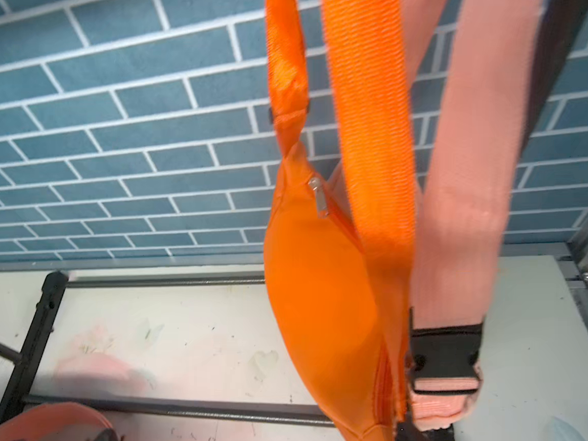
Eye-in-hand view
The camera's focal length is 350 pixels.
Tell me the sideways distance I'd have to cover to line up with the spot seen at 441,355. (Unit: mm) right: 125
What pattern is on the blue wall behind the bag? The blue wall has a brick pattern with pale lines between the bricks.
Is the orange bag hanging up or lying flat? The orange bag is hanging up by its strap.
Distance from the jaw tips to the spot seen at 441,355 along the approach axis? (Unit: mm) 110
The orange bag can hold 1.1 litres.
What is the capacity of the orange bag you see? 1.1 litres
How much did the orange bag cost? I can't tell the orange bag's price from the photo.
